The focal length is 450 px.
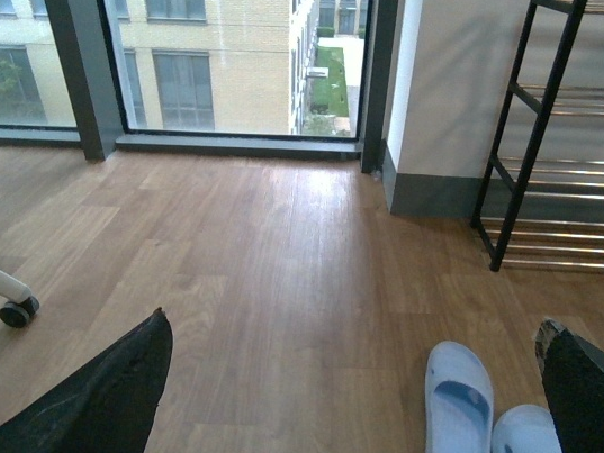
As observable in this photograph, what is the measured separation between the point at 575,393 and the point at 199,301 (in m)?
0.81

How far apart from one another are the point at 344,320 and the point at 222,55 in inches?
38.72

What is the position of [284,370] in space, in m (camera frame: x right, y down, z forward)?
(-0.028, 0.230, 0.711)

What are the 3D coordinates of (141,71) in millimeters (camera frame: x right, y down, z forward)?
(-518, -500, 1457)

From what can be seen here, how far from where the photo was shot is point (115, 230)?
108.7 cm

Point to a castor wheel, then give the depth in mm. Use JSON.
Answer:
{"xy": [16, 313], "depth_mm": 782}

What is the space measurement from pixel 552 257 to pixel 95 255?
991mm

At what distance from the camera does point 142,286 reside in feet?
2.94

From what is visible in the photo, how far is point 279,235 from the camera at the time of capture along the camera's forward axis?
104.6cm

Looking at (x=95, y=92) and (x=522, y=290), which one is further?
(x=95, y=92)

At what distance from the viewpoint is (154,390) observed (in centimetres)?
9.1

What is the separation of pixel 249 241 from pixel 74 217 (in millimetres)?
486

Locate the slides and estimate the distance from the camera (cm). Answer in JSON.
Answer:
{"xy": [459, 414], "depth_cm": 60.4}

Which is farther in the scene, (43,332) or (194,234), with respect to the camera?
(194,234)

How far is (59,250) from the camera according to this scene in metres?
1.02

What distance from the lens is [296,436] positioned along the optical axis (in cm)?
61.6

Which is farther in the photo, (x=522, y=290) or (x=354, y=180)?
(x=354, y=180)

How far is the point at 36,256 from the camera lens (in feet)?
3.27

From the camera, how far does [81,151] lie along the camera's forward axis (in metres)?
1.56
